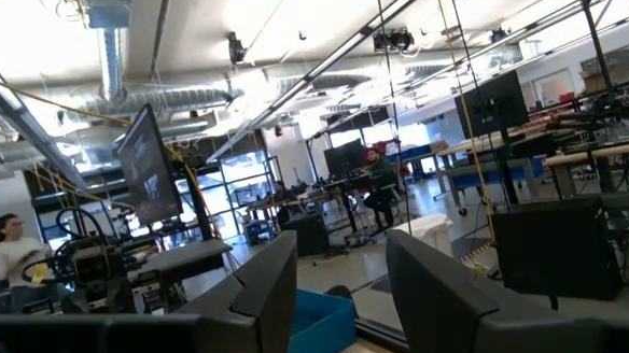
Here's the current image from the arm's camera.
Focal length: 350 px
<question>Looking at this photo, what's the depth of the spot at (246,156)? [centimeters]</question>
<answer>543.7 centimeters</answer>
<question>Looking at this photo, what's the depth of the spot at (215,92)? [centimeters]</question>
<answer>462.9 centimeters</answer>
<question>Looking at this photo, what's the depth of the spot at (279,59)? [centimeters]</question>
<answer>481.7 centimeters</answer>
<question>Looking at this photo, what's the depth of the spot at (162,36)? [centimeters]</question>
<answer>361.4 centimeters</answer>
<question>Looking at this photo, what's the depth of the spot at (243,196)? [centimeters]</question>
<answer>529.4 centimeters</answer>
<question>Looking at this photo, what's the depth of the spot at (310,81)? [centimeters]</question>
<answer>505.9 centimeters</answer>
